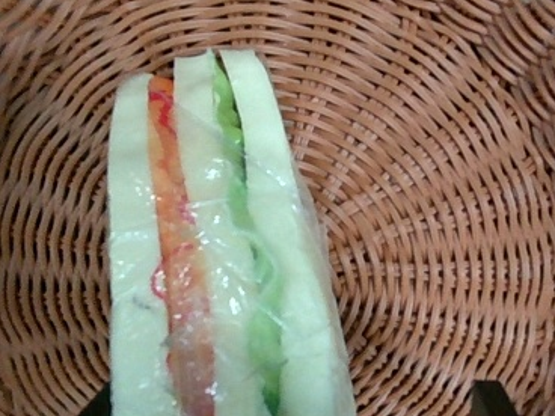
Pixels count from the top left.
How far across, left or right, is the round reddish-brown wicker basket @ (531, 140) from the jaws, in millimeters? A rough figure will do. right 77 millimeters
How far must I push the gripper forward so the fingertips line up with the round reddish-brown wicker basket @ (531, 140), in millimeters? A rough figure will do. approximately 59 millimeters
